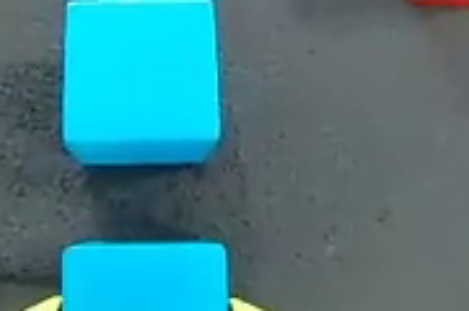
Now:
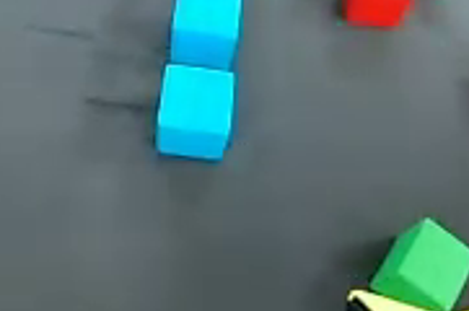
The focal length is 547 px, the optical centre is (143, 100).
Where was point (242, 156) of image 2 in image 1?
out of view
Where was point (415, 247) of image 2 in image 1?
out of view
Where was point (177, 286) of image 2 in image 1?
out of view
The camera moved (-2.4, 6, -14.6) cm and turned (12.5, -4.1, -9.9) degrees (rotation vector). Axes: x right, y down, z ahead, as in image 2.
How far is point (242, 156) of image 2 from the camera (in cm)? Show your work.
In image 1: out of view, so can't triangulate
Estimated depth ≈ 24.8 cm
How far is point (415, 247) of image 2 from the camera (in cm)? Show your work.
In image 1: out of view, so can't triangulate
Estimated depth ≈ 19.6 cm
